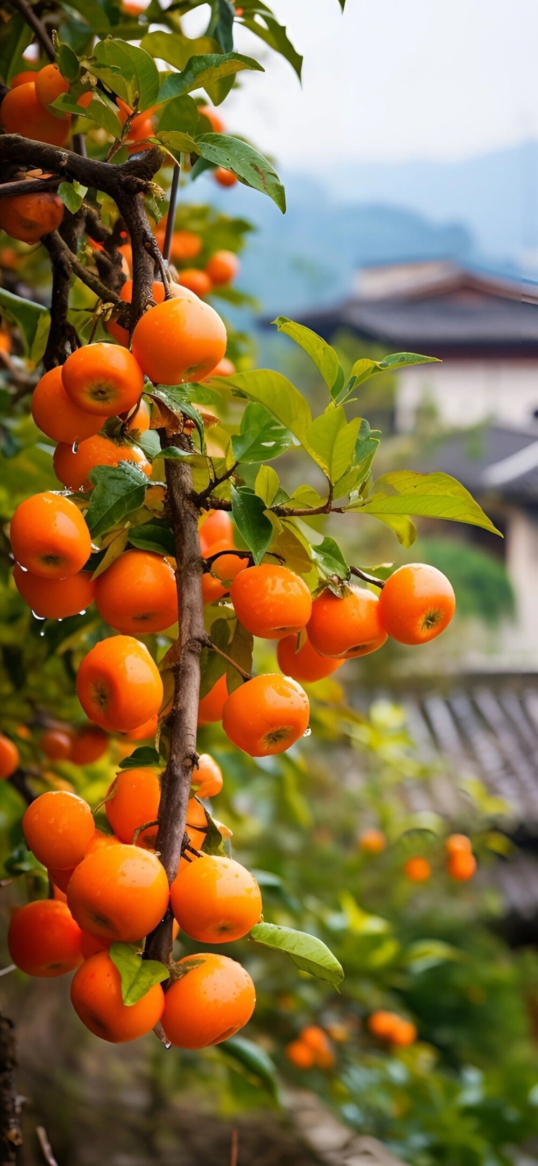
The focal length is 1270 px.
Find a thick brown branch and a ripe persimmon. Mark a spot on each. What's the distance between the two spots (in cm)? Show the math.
Thick brown branch: pixel (183, 687), depth ≈ 78.6 cm
Ripe persimmon: pixel (208, 1002), depth ≈ 71.6 cm
Offset across the image ≈ 17.3 cm
Depth offset = 78.6 − 71.6 = 7.0 cm
Total distance = √(offset across the image² + depth offset²) = √(17.3² + 7.0²) = 18.7 cm
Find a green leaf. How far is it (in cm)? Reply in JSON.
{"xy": [424, 498], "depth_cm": 86.2}
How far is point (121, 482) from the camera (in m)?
0.821
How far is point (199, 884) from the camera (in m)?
0.720
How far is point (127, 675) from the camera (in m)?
0.792
